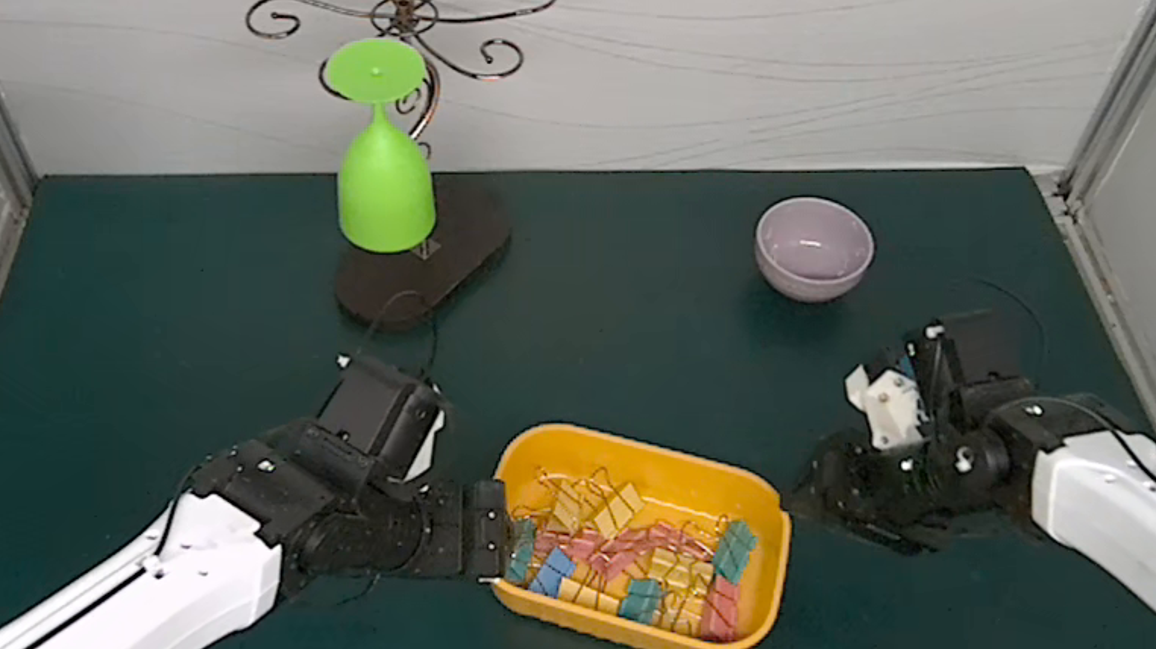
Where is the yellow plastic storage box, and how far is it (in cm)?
(675, 555), 90.6 cm
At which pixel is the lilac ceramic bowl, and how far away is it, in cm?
(809, 246), 114.5 cm
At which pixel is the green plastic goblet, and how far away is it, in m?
(387, 176), 0.914 m
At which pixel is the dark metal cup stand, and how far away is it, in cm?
(474, 231), 118.3 cm
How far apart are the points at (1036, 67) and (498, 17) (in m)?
0.621
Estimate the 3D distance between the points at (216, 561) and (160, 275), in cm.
66.7
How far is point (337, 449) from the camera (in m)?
0.651
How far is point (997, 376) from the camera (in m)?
0.715
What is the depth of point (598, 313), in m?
1.151
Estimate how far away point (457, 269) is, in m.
1.143
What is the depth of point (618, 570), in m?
0.934
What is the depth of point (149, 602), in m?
0.516
